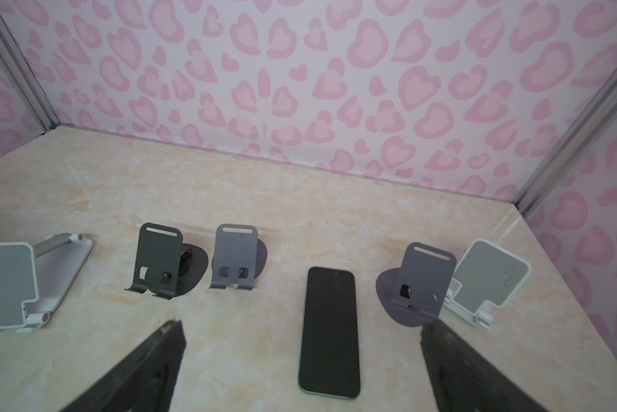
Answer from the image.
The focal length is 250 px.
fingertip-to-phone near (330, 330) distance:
24.9 cm.
